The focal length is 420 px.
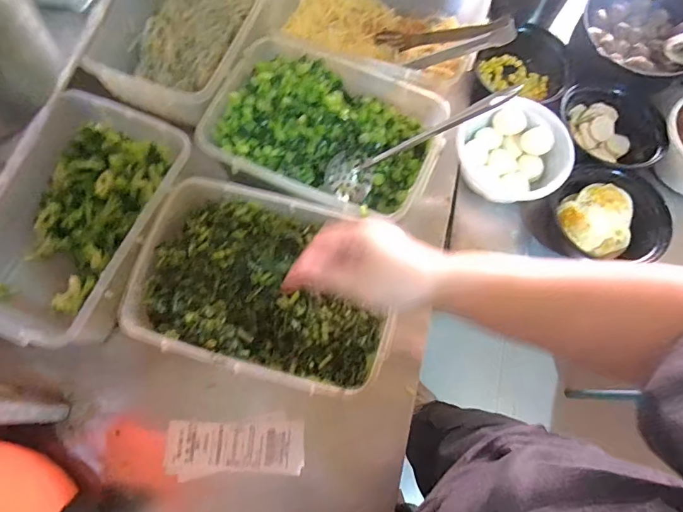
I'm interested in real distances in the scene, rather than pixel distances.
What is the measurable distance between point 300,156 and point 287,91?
0.285 feet

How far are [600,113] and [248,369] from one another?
680 millimetres

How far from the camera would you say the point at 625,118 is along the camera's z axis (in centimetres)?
70.9

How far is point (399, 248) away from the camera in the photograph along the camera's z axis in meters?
0.332

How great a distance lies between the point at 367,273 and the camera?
33.5cm

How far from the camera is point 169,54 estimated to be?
66.4 centimetres

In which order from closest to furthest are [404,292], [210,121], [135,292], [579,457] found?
[404,292] < [579,457] < [135,292] < [210,121]

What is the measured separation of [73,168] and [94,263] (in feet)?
0.478

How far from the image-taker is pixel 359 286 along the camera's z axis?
1.104ft

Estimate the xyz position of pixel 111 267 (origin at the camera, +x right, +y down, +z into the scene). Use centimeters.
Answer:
(-26.8, 1.3, 48.9)

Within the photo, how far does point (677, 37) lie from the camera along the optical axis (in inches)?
27.64

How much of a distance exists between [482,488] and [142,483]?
0.388 metres

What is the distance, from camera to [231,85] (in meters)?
0.573

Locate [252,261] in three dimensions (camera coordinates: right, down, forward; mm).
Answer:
(-110, 7, 518)

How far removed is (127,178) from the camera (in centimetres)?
57.6

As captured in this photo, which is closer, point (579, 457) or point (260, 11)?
point (579, 457)

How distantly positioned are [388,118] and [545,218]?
281mm

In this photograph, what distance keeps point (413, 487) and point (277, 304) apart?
1.310 ft

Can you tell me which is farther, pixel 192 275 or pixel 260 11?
pixel 260 11

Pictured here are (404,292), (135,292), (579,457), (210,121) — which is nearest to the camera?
(404,292)

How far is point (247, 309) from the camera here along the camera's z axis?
1.695ft

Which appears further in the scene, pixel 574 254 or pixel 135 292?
pixel 574 254

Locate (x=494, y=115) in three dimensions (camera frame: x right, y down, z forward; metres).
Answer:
(0.239, -0.218, 0.654)
